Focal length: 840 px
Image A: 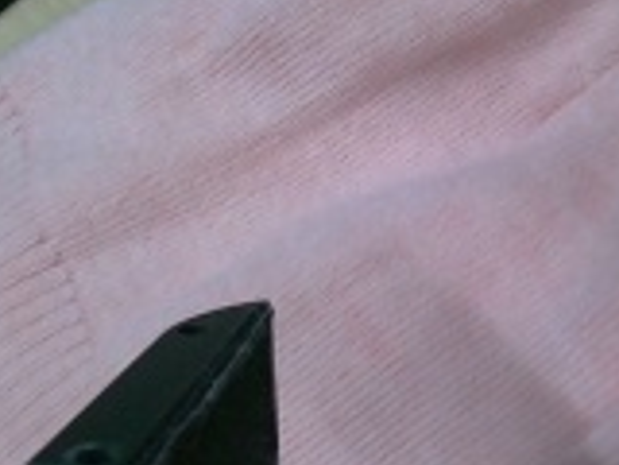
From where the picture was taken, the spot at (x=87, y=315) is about 185 millimetres away.
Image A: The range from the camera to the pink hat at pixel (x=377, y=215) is 167 millimetres.
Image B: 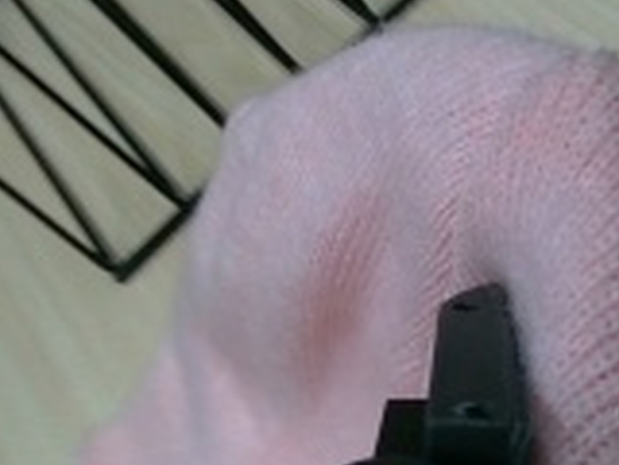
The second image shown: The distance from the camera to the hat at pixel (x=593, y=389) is 78 millimetres.
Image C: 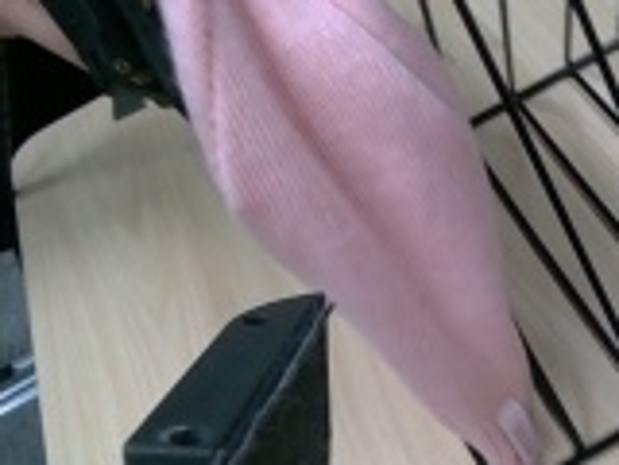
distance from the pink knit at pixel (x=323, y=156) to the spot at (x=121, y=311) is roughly 253 millimetres
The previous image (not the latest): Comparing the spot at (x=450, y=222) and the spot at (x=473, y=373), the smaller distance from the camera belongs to the spot at (x=473, y=373).
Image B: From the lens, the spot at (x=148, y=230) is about 314 millimetres away.
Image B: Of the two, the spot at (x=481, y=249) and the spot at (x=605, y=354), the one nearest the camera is the spot at (x=605, y=354).
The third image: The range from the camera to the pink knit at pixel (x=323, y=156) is 215 millimetres.
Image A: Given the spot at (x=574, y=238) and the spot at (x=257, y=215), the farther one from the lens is the spot at (x=257, y=215).
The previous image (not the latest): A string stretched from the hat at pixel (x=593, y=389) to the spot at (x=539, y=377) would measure 6 millimetres.
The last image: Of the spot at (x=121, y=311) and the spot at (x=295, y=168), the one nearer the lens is the spot at (x=295, y=168).
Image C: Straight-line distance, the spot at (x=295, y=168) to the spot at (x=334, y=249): 23 millimetres.
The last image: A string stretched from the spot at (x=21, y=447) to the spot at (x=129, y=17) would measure 1154 millimetres.
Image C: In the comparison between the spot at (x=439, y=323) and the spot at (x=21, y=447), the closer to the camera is the spot at (x=439, y=323).
